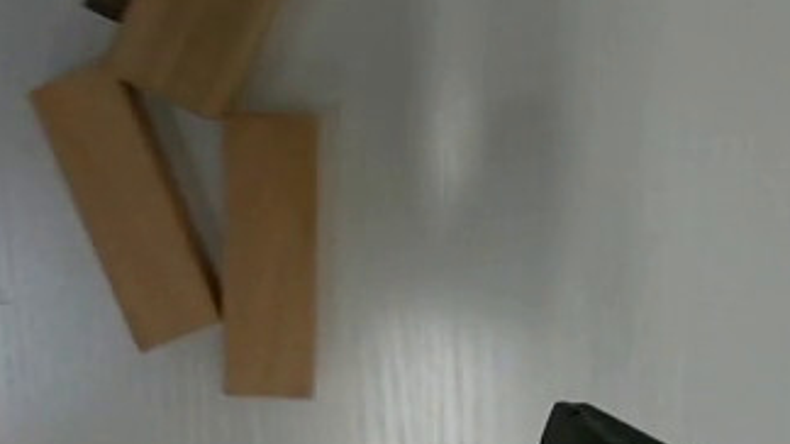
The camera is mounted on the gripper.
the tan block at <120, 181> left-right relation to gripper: Left.
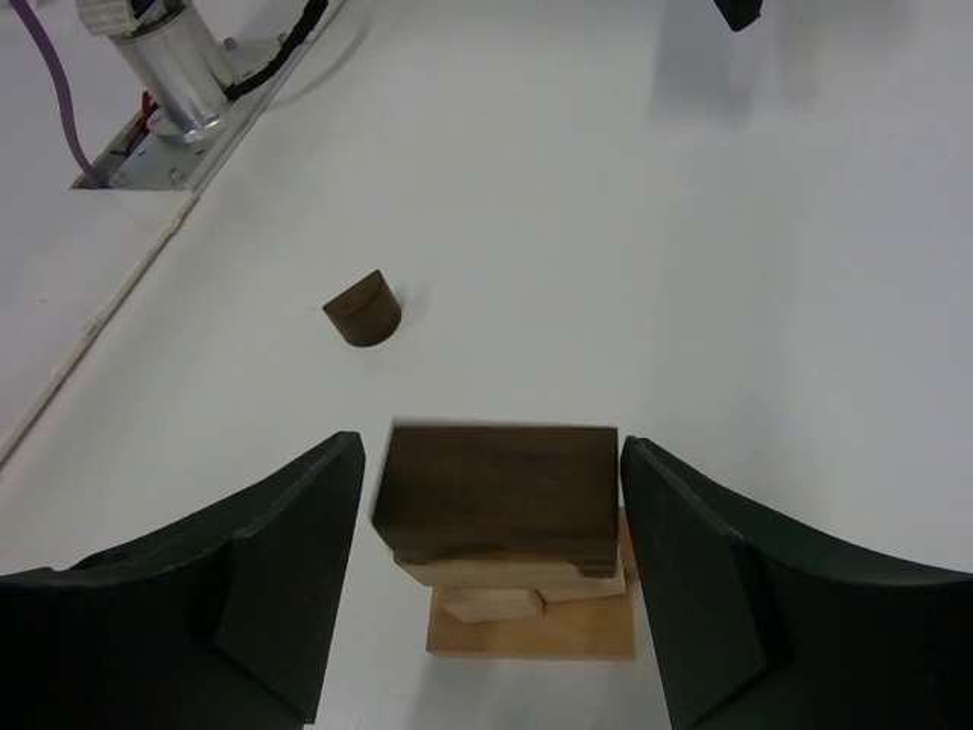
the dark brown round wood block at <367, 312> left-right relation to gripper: Left.
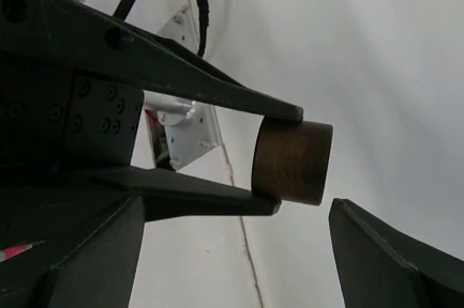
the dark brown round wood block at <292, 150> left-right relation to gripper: Right.
